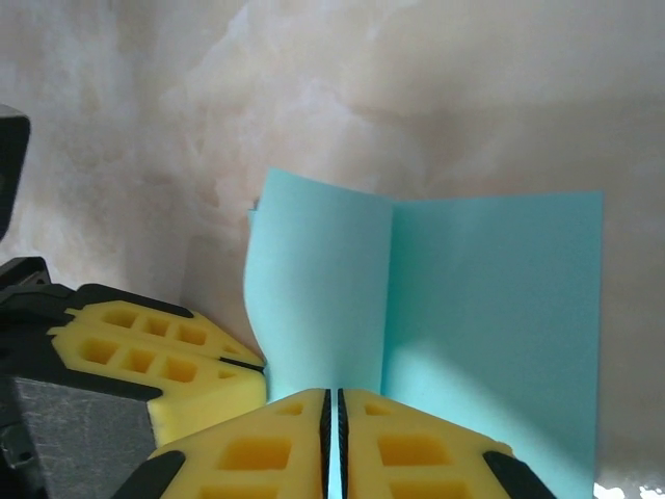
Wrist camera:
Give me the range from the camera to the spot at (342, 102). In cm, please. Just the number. 10.9
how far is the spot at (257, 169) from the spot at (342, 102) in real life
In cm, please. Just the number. 3.8
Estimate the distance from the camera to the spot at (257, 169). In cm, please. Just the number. 13.2
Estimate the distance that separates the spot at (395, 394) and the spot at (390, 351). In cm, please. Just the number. 1.2
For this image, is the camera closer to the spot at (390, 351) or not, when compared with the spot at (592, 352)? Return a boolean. false
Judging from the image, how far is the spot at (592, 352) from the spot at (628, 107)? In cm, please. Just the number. 4.7
